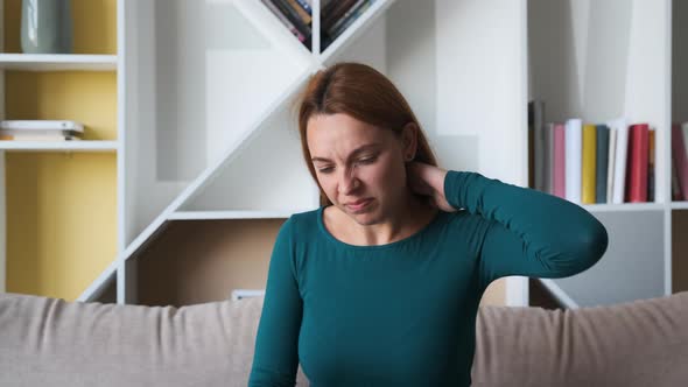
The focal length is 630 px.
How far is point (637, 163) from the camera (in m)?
1.794
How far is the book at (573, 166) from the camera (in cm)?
181.5
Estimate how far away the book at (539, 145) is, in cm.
186.4
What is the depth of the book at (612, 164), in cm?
181.3
